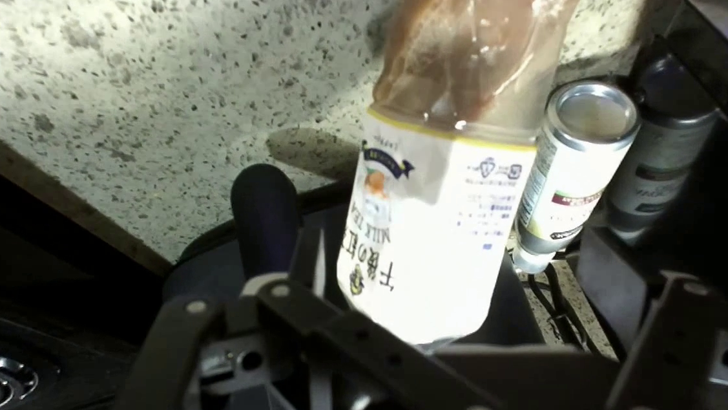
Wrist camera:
1. If I'm looking through this camera, how far away is pixel <267, 125>? Give it in cm.
26 centimeters.
2. If I'm looking through this camera, how far away is pixel <396, 223>? Give it in cm.
18 centimeters.
3. If I'm looking through this camera, how far away is pixel <676, 141>? Give it in cm.
29 centimeters.
4. If I'm looking through this camera, how far away is pixel <566, 398>? Give it in cm.
8 centimeters.
